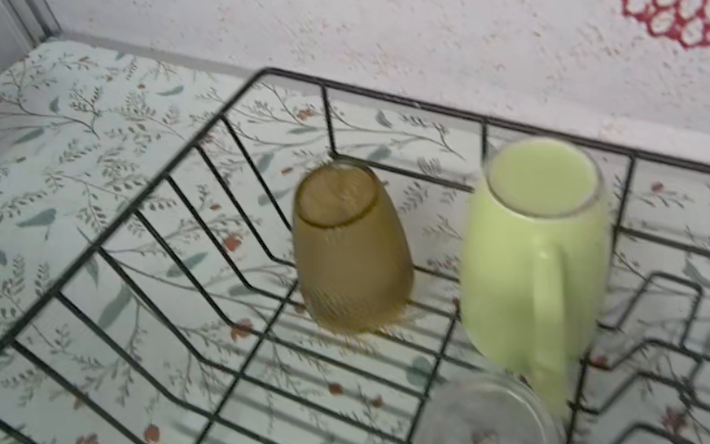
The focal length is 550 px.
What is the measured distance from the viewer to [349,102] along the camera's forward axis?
552mm

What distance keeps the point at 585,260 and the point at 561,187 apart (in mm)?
34

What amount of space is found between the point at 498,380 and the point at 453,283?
15.5 cm

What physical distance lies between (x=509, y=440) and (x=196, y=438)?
0.209 meters

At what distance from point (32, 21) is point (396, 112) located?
0.491 m

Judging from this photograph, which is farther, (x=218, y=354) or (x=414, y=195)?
(x=414, y=195)

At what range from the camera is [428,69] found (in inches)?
20.06

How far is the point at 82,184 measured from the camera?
0.517m

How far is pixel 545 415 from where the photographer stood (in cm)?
21.7

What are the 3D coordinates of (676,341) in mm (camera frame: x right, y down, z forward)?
(203, 70, 326)

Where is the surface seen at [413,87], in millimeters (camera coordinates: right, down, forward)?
(61, -126, 533)

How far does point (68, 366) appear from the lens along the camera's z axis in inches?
15.88

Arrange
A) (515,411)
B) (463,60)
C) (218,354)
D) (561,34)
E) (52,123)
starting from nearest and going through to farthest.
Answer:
(515,411) → (218,354) → (561,34) → (463,60) → (52,123)

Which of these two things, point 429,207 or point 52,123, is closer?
point 429,207

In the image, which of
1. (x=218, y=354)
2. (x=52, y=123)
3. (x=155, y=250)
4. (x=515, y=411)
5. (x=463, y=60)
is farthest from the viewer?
(x=52, y=123)

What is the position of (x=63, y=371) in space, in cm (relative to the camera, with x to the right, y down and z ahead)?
(-19.0, 9.1, 40.1)

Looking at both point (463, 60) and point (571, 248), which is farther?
point (463, 60)

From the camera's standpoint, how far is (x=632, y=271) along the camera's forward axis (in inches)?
14.28

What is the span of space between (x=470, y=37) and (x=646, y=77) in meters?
0.152

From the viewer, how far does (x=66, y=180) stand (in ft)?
1.712

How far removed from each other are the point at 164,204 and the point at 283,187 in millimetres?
101

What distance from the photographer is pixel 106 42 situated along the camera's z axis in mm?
691

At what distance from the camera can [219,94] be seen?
0.571 m
